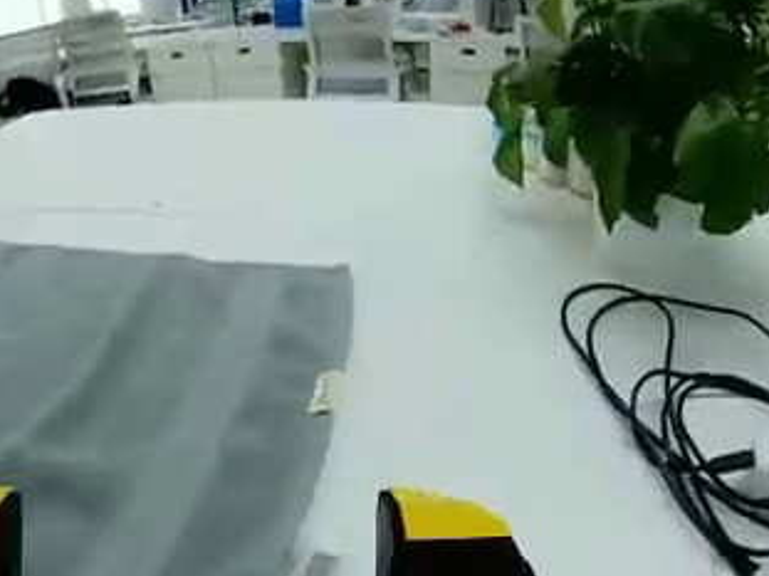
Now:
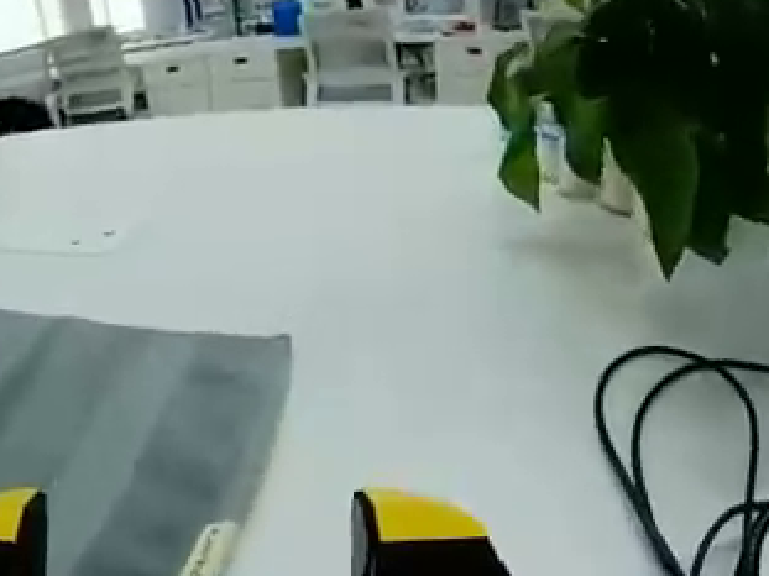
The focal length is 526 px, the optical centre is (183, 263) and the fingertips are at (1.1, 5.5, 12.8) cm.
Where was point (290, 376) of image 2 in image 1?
[352, 293]
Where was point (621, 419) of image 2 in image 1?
[579, 324]
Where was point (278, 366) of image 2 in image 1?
[343, 288]
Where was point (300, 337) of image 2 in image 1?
[356, 268]
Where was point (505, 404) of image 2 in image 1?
[498, 313]
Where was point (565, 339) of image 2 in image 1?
[539, 280]
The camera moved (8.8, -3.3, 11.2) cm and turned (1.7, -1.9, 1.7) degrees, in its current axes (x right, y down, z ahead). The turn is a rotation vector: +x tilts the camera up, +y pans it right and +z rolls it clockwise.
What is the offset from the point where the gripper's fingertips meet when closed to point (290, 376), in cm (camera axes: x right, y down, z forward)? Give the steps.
In image 1: (352, 293)
Lens distortion: too large to triangulate
Estimated depth ≈ 29.4 cm
Right of the camera ≈ 6.2 cm
Down from the camera ≈ 6.6 cm
From the fingertips = (right, down, depth) − fingertips = (6.2, 6.6, 29.4) − (1.1, 5.5, 12.8) = (5.1, 1.1, 16.6) cm
Is that point where the fingertips would close? no
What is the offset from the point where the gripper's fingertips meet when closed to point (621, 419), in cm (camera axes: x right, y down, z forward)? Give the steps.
In image 1: (579, 324)
Lens distortion: too large to triangulate
Estimated depth ≈ 19.5 cm
Right of the camera ≈ 23.1 cm
Down from the camera ≈ 8.2 cm
From the fingertips = (right, down, depth) − fingertips = (23.1, 8.2, 19.5) − (1.1, 5.5, 12.8) = (22.0, 2.7, 6.7) cm
Is that point where the fingertips would close? no
